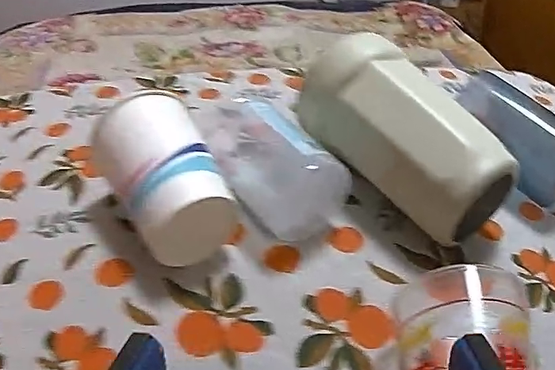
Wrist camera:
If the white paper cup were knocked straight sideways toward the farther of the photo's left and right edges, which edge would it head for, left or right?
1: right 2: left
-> 1
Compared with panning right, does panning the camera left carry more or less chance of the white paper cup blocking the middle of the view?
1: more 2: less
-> 1
